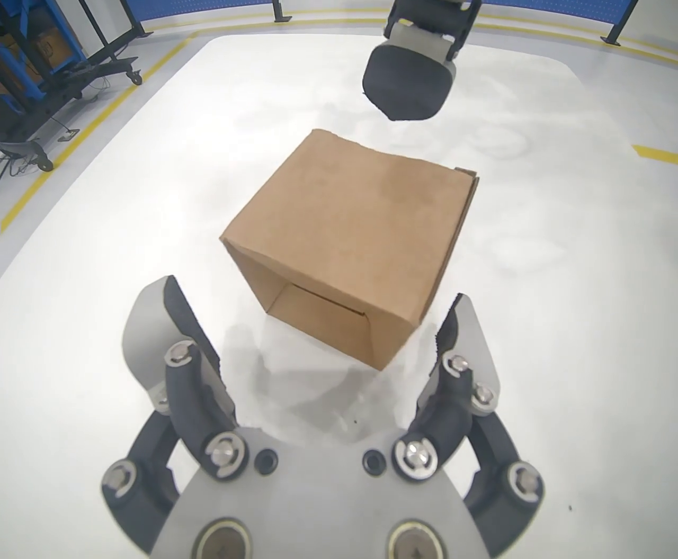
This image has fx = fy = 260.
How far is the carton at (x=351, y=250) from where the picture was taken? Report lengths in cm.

8.9 centimeters

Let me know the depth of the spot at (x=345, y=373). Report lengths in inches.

5.8 inches

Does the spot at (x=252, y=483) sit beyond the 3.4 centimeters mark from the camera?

Yes

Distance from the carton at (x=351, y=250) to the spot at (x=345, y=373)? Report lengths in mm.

86 millimeters

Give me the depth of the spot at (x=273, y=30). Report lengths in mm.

2073 millimeters

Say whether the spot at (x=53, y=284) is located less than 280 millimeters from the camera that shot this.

Yes

